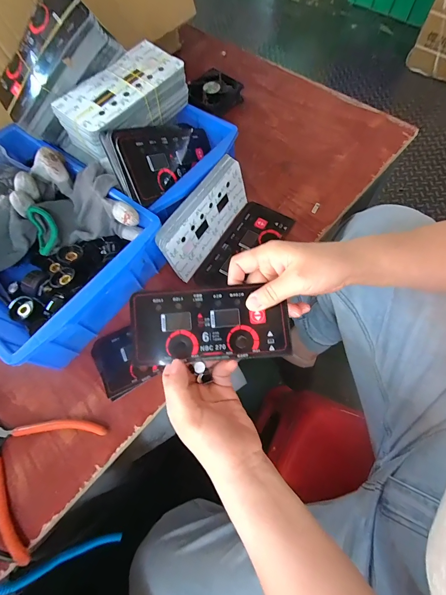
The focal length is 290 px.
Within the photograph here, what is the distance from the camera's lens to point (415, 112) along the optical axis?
1.483 metres

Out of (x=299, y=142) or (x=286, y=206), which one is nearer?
(x=286, y=206)

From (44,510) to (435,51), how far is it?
2.192 metres

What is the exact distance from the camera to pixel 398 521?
307 millimetres

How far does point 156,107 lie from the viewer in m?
0.363

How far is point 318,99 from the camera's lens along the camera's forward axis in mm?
501

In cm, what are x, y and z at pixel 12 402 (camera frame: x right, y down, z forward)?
(-24.2, 12.0, 33.7)

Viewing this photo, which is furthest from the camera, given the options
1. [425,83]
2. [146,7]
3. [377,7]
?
[377,7]

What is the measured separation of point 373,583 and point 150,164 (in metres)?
0.509

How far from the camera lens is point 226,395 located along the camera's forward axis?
0.968 feet

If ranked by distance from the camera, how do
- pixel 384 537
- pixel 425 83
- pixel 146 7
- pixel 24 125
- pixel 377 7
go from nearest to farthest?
pixel 384 537 → pixel 24 125 → pixel 146 7 → pixel 425 83 → pixel 377 7

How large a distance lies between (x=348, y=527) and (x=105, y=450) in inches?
12.35

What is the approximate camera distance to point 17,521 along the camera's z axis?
0.950ft

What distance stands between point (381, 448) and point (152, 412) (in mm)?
324

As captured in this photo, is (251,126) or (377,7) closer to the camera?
(251,126)

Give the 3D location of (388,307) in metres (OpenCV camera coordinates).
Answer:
(0.219, 0.013, 0.388)

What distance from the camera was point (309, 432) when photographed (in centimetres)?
47.3

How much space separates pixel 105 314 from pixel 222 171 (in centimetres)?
22.3

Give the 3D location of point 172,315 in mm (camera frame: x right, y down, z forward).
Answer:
(-49, 18, 287)

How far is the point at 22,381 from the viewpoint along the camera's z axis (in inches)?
13.69

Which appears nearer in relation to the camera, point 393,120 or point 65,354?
point 65,354

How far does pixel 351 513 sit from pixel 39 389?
421 mm

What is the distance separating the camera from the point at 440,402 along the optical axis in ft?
1.233
